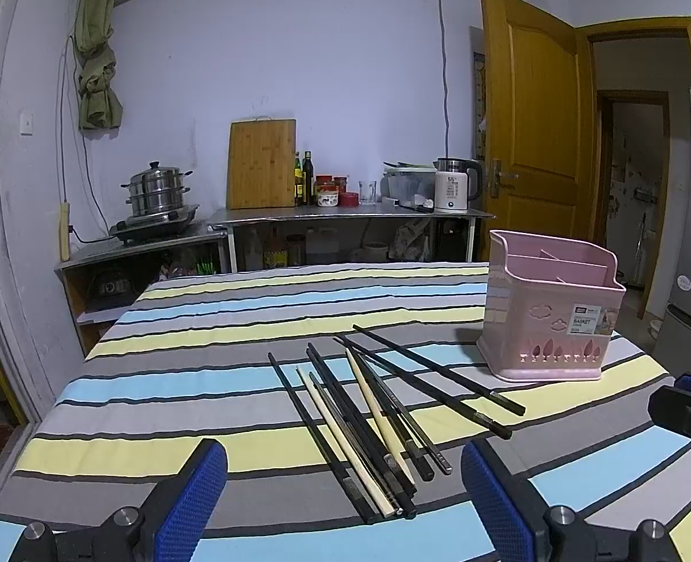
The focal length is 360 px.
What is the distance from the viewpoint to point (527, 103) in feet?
4.751

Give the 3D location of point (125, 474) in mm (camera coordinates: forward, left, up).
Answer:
(207, 175, -142)

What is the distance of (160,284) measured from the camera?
65.0cm

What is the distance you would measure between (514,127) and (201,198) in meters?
1.544

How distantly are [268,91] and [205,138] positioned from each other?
1.244 ft

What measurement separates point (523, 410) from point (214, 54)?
6.203 ft

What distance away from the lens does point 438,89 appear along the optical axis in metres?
1.706

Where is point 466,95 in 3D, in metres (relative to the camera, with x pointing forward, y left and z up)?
(1.740, -0.666, 1.082)

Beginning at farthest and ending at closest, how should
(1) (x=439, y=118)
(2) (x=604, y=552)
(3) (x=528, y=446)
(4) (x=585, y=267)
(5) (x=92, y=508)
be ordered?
1. (1) (x=439, y=118)
2. (4) (x=585, y=267)
3. (3) (x=528, y=446)
4. (5) (x=92, y=508)
5. (2) (x=604, y=552)

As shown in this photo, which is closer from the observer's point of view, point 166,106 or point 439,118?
point 166,106

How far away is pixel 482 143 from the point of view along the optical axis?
1629 millimetres

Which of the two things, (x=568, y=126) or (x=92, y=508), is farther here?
(x=568, y=126)

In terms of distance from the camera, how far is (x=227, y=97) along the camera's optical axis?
1512 mm

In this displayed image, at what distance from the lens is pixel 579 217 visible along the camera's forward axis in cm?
174.0

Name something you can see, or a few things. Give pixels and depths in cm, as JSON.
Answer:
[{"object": "pink divided utensil basket", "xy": [552, 313], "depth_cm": 30.9}, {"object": "cutting board", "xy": [260, 165], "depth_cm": 159.7}, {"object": "steel counter", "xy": [350, 214], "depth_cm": 136.5}, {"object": "wooden door", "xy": [529, 133], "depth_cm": 150.2}, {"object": "kettle", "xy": [457, 185], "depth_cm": 140.6}, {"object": "striped tablecloth", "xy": [177, 405], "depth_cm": 29.5}]

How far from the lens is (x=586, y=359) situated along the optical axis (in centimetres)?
32.4

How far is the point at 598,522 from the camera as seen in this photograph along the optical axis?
0.509ft

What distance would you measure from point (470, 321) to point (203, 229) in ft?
3.672
